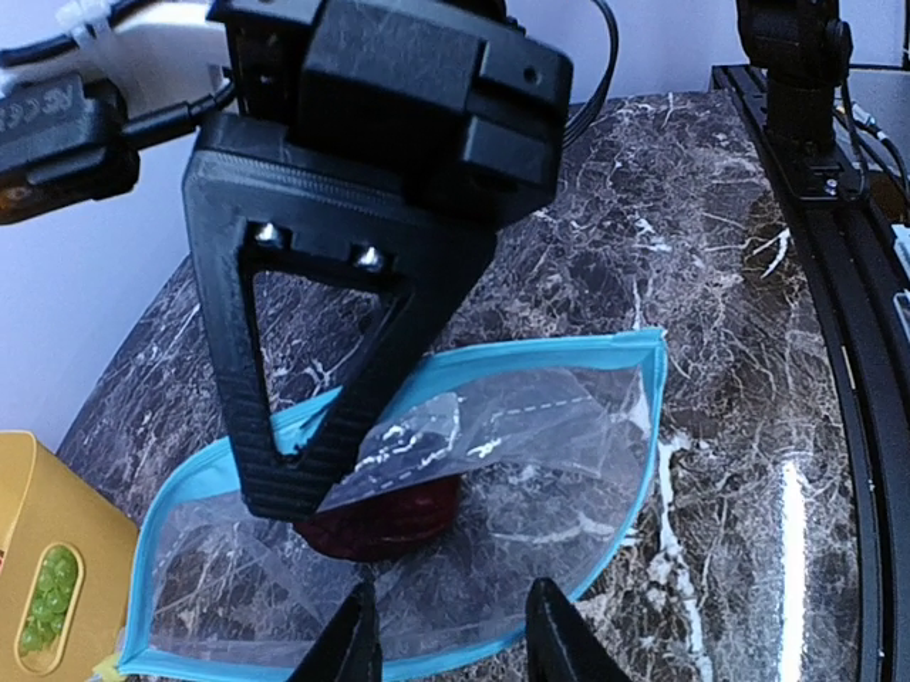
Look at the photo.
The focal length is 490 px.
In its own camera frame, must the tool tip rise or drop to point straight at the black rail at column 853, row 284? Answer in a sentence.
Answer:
The gripper, to aim squarely at the black rail at column 853, row 284, must move in the image up.
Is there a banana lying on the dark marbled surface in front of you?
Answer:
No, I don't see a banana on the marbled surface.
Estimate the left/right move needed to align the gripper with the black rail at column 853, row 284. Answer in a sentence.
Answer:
Taken left-right from the claw, the black rail at column 853, row 284 is located 25.7 centimeters to the right.
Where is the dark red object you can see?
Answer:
In the clear plastic bag
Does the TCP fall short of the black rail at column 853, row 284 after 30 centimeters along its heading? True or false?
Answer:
false
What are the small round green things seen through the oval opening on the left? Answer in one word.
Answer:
Grapes
